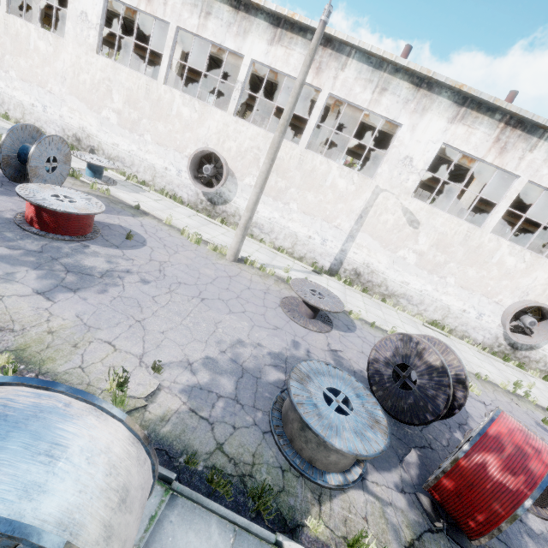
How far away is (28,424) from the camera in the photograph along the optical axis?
1.86 meters

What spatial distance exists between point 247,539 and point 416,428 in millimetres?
5090

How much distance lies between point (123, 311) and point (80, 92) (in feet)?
52.8

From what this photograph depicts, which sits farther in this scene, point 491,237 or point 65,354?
point 491,237

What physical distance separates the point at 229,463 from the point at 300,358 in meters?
3.51

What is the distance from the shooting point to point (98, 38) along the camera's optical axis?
563 inches

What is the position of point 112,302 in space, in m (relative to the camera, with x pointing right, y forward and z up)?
(-3.73, 6.32, -0.66)

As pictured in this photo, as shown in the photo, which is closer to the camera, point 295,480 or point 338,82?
point 295,480

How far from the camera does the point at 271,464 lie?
448 centimetres

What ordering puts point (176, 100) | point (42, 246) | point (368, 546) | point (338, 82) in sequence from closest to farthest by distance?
point (368, 546) → point (42, 246) → point (338, 82) → point (176, 100)

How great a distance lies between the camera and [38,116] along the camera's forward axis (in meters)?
16.3

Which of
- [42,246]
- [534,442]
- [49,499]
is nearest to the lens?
[49,499]

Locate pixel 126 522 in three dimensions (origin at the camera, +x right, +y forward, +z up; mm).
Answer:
(-1092, 2025, -1839)

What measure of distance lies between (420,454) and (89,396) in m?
6.81

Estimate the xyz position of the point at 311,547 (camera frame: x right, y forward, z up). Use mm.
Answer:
(503, 3699, -3693)

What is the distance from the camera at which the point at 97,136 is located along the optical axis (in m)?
15.9

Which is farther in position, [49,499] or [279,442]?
[279,442]

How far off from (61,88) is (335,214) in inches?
668

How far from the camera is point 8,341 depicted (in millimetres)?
4512

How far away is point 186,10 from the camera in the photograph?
1311cm

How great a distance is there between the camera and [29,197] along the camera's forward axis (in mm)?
7254

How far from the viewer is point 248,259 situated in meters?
11.7

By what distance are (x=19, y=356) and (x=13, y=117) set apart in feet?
66.1
